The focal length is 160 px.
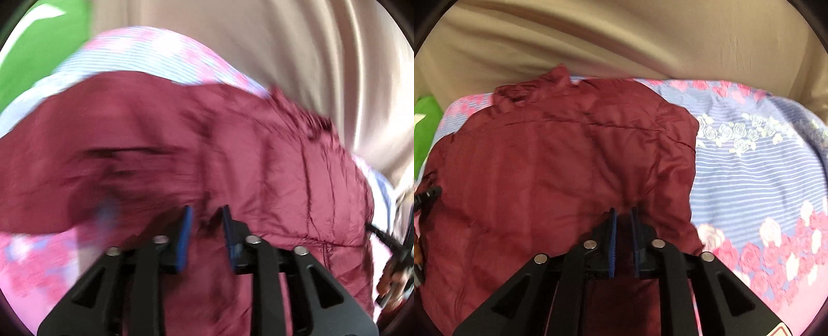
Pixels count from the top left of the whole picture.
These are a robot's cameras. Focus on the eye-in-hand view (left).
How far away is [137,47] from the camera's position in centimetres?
16.7

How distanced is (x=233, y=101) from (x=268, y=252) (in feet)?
0.57

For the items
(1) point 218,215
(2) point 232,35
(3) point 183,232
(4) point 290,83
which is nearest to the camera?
(3) point 183,232

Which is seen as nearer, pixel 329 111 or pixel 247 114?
pixel 247 114

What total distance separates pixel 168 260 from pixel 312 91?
38.0cm

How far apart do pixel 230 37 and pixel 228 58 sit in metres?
0.05

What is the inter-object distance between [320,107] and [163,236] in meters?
0.41

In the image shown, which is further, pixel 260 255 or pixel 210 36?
pixel 210 36

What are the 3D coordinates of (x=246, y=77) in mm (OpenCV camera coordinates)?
(76, -170, 262)

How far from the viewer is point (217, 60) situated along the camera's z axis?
0.746 ft

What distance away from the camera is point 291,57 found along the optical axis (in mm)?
215

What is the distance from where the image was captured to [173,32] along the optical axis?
0.18m

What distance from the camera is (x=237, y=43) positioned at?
0.728 ft

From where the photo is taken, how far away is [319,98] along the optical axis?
0.885 ft

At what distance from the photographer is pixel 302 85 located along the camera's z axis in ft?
0.85

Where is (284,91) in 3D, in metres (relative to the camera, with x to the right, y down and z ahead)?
(0.170, -0.164, 0.290)

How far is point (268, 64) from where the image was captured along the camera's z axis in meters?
0.24
